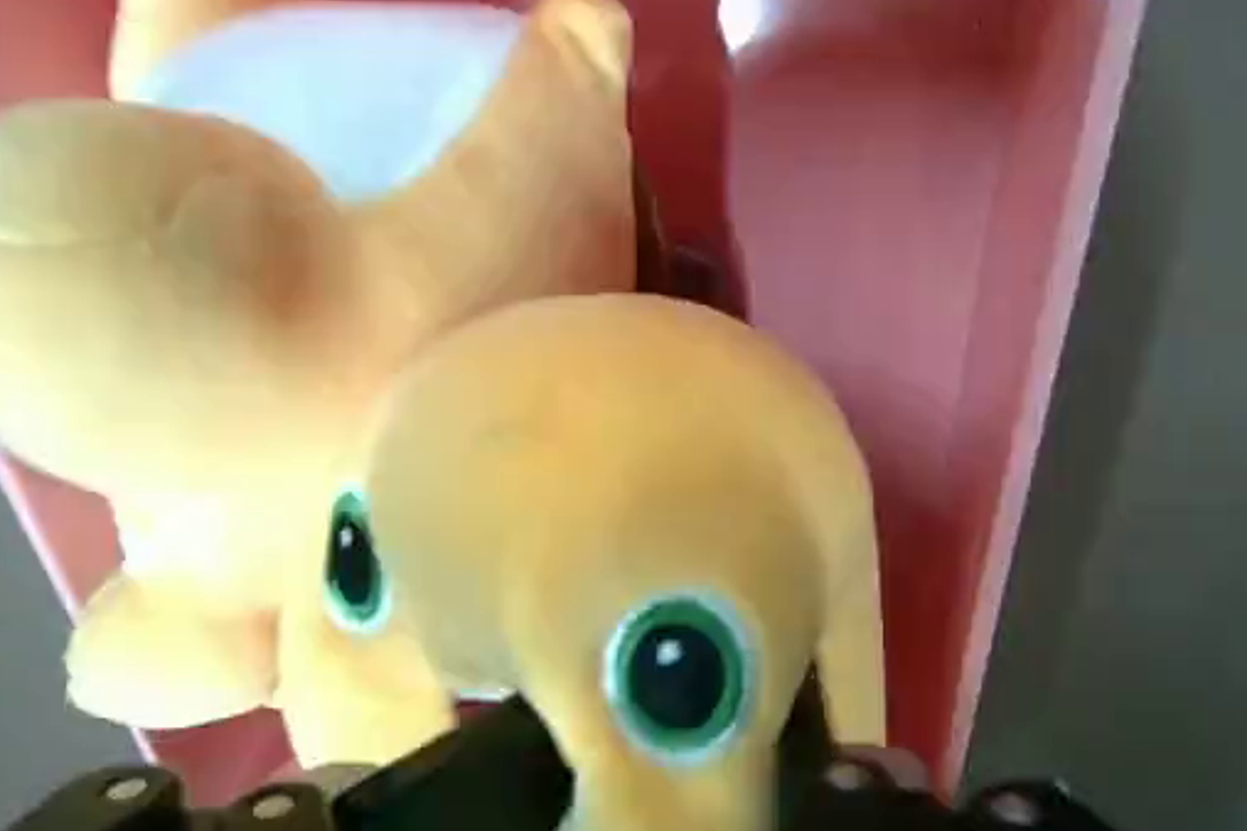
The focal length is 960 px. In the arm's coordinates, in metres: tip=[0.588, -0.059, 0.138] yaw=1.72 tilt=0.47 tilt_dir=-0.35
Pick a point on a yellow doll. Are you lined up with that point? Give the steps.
Yellow doll: at (596, 598)
Spot straight below the gripper: (669, 696)
Error right in the image ~ -0.001 m
Error up in the image ~ 0.041 m
Image right, in the arm's axes = (cos(yaw), sin(yaw)) = (cos(1.72), sin(1.72)) = (-0.149, 0.989)
Image up, in the arm's axes = (-sin(yaw), cos(yaw)) = (-0.989, -0.149)
Move = error right * image right + error up * image up = -0.001 * (-0.149, 0.989) + 0.041 * (-0.989, -0.149) = (-0.040, -0.007) m
Target = tip + move = (0.588, -0.059) + (-0.040, -0.007) = (0.548, -0.066) m
Length of the move = sqrt((-0.040)**2 + (-0.007)**2) = 0.041 m
Lined up (within 0.02 m)? 0.041 >= 0.02, so no
